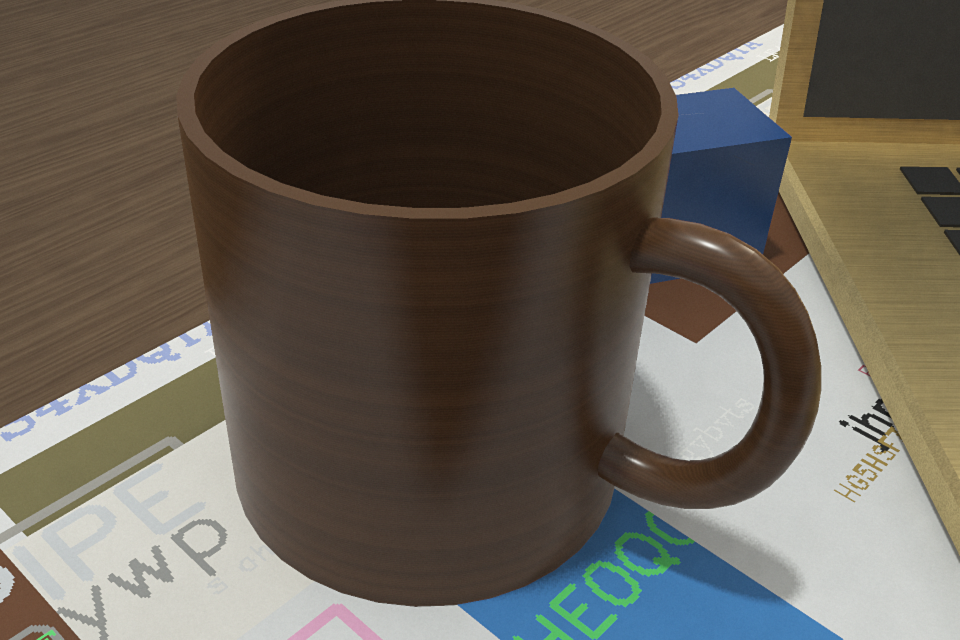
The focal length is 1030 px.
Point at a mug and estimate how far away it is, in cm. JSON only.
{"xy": [454, 328], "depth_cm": 16.8}
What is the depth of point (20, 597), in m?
0.210
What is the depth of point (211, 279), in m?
0.188
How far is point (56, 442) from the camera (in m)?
0.245
